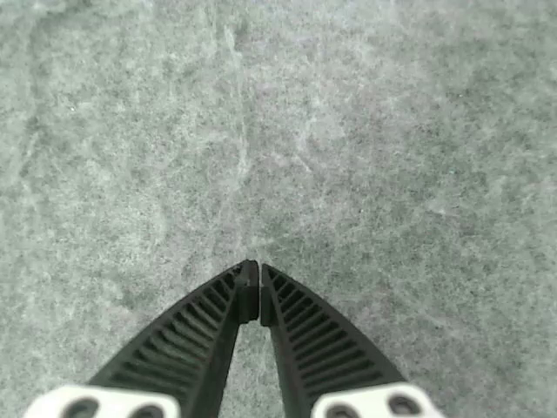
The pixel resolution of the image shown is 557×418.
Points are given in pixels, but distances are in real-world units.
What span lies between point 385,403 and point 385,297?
0.067 meters

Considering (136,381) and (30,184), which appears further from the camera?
(30,184)

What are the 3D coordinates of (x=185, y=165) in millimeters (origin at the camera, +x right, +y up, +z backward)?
(-37, 16, -144)

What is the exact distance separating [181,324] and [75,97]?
0.102 meters

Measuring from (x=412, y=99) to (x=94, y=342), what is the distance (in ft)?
0.468

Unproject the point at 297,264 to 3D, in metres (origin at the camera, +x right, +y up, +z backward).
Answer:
(0.004, -0.019, -0.138)

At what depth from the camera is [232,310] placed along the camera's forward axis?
108mm

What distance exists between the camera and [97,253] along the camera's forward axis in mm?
142

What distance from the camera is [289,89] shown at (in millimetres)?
145

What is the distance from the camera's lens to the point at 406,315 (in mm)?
135

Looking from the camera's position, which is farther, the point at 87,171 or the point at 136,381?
the point at 87,171

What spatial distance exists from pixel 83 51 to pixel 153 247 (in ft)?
0.262

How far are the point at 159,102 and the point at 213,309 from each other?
8.4 centimetres

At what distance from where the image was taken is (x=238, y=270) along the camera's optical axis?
4.88 inches

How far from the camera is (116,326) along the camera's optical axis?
0.139m

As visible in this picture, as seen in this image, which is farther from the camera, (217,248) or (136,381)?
(217,248)

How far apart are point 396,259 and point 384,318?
2.1 cm

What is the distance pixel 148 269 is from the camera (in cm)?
14.1

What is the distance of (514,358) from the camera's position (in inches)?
5.22

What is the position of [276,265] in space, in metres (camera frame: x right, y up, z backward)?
(-0.004, -0.020, -0.139)

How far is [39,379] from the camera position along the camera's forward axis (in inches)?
5.45
